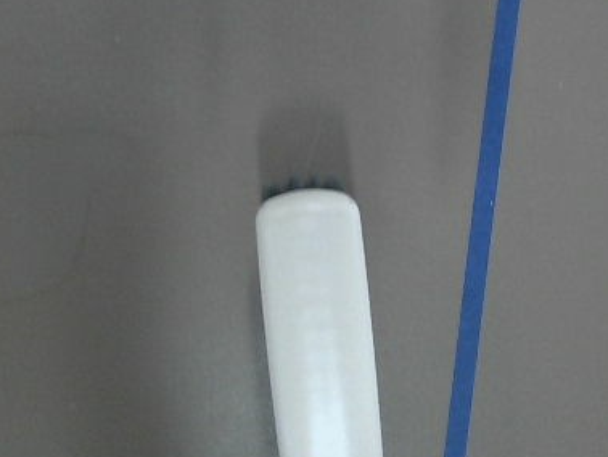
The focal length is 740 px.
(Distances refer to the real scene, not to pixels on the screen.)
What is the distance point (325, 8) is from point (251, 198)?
0.085m

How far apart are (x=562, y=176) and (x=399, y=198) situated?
0.074 metres

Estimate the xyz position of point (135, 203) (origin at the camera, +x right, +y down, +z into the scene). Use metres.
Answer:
(-0.070, -0.011, 0.313)

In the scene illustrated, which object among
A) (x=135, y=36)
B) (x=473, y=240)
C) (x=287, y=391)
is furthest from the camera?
(x=473, y=240)

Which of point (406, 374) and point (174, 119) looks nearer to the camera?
point (174, 119)

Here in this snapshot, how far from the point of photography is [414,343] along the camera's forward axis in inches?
12.97

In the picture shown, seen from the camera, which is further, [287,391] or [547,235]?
[547,235]

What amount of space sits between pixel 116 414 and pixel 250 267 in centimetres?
8.4

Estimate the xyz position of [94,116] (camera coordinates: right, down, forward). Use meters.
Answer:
(-0.085, -0.046, 0.307)

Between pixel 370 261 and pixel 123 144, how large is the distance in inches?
4.54

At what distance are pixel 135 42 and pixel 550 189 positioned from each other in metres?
0.188

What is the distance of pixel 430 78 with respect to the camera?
31.3 cm

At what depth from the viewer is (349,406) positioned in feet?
0.923

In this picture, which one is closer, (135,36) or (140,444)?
(135,36)

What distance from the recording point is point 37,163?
1.012 ft

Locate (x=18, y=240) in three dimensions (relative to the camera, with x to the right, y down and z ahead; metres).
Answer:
(-0.117, 0.005, 0.313)

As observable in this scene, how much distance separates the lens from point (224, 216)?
31.6 centimetres

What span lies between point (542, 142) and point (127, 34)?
18.2cm

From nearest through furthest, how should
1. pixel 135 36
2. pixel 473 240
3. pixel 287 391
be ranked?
1. pixel 287 391
2. pixel 135 36
3. pixel 473 240

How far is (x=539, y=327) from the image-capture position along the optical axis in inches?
13.08

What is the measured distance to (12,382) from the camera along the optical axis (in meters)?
0.321

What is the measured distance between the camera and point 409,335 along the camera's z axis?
329 mm

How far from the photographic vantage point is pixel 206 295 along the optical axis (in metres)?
0.320
